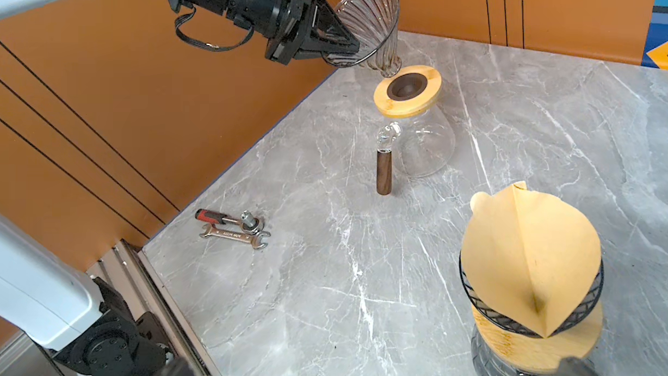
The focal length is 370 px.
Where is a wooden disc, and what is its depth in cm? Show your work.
Position in the image: (534, 355)
Edge pixels: (485, 340), (599, 337)
Span in pixels = √((599 - 485)² + (340 - 337)²) = 114 px
Actual span ≈ 8.2 cm
Distance from the camera = focal length × actual span / span in pixels = 370 × 8.2 / 114 = 26.6 cm
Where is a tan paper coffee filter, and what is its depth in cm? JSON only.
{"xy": [531, 251], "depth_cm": 29.1}
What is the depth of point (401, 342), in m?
0.420
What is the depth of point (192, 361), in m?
0.491
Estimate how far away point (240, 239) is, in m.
0.601
